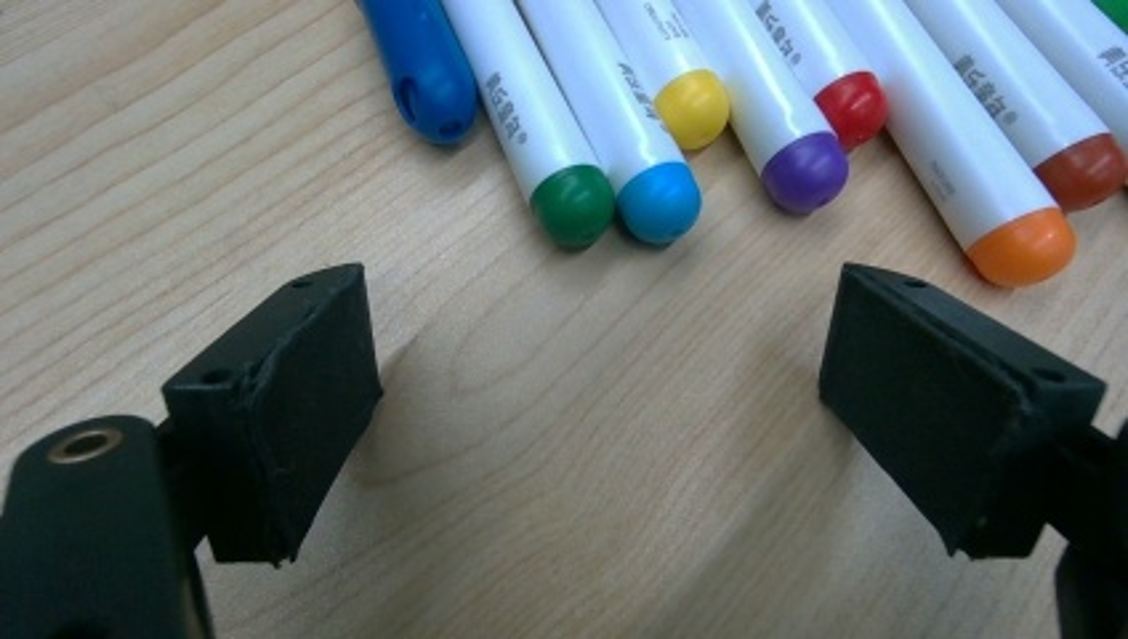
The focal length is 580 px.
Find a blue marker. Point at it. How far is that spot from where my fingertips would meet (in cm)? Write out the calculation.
Where the fingertips would meet: at (589, 294), depth ≈ 10.8 cm
Blue marker: at (413, 33), depth ≈ 11.5 cm
Ahead = object depth - fingertip depth = 11.5 - 10.8 = 0.7 cm
Right of the fingertips ≈ -3.5 cm
Down from the fingertips ≈ -5.3 cm
Straight-line distance = √(ahead² + right² + down²) = √(0.7² + (-3.5)² + (-5.3)²) = 6.4 cm
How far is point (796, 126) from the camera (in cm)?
10.7
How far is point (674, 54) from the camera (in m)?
0.11
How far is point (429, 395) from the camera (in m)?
0.10
